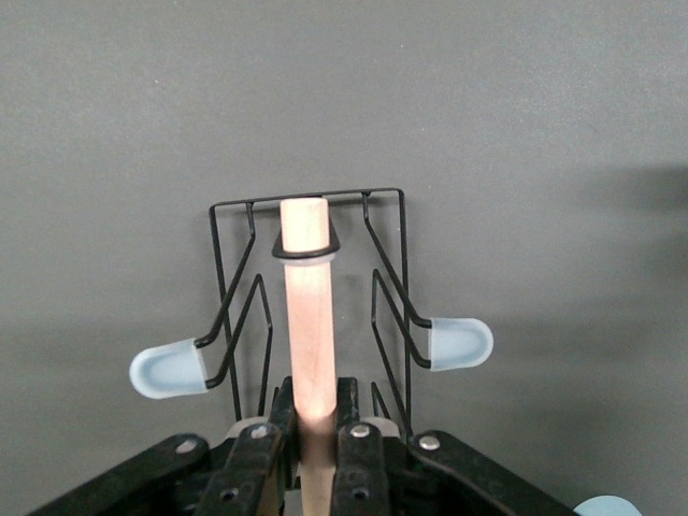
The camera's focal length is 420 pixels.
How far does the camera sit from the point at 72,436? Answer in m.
I'd say 0.322 m.
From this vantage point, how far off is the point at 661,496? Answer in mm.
Looks like 361 mm.
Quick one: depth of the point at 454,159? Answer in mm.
Depth: 317 mm.
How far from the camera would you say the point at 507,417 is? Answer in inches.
13.5 in or so.
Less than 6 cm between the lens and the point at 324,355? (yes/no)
no
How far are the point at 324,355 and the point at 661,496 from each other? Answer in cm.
I get 40.8 cm.
